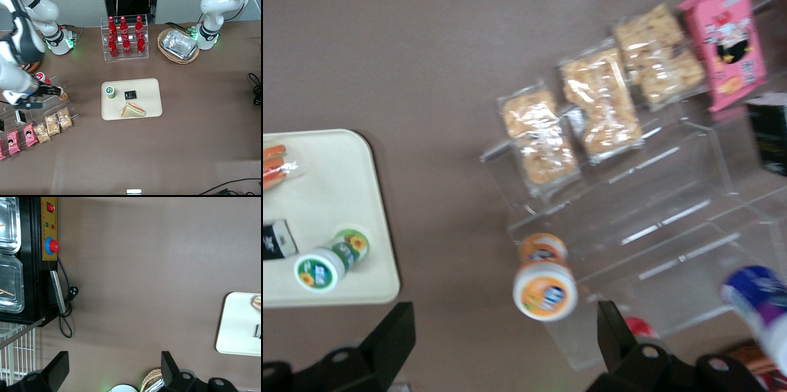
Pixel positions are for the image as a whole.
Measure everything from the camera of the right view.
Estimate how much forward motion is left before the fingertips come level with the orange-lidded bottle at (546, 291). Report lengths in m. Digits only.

0.123

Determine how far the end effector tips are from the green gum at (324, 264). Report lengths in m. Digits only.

0.344

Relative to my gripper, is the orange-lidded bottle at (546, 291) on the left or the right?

right

